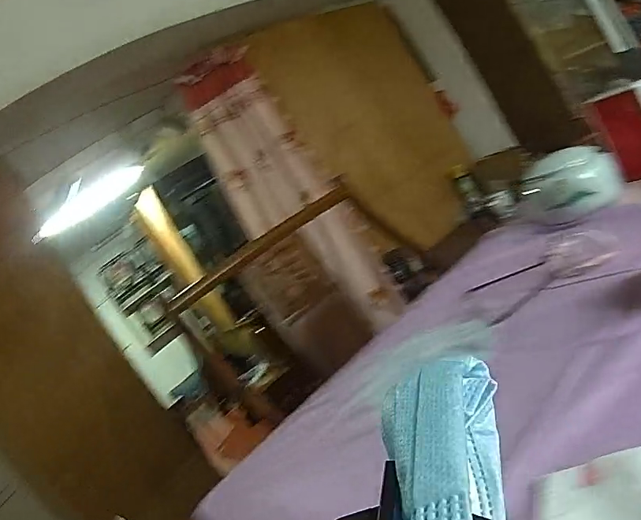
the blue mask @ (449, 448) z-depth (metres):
0.10
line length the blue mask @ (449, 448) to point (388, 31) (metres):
2.92
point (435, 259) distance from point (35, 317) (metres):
1.72
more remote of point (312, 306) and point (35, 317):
point (35, 317)
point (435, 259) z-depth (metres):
2.21
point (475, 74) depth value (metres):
2.52
